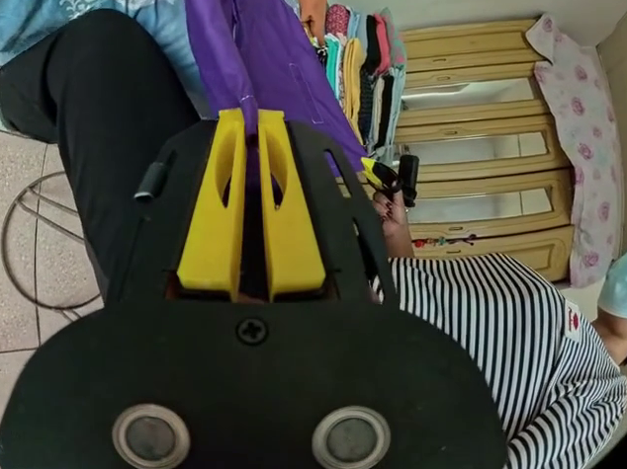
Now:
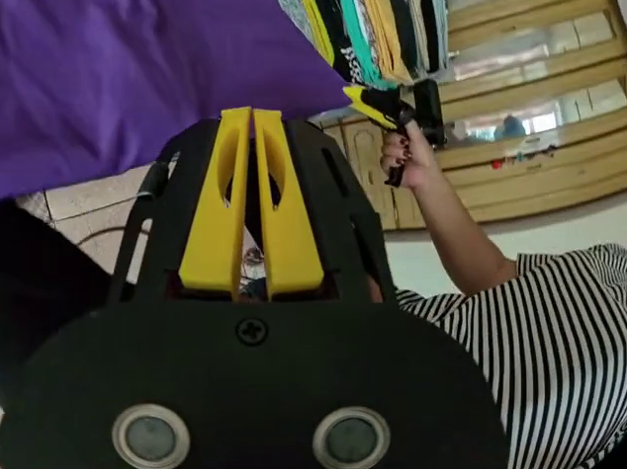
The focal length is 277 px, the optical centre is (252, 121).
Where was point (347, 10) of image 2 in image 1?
[329, 71]
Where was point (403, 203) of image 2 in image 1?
hidden
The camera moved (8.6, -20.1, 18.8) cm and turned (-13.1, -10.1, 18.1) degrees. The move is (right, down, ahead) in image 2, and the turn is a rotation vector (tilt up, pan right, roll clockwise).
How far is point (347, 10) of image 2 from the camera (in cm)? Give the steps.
Same point in image 1: (329, 71)
Lens distortion: too large to triangulate
Depth ≈ 64.5 cm
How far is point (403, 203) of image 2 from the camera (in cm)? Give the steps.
Same point in image 1: hidden, so can't triangulate
Depth ≈ 155.7 cm
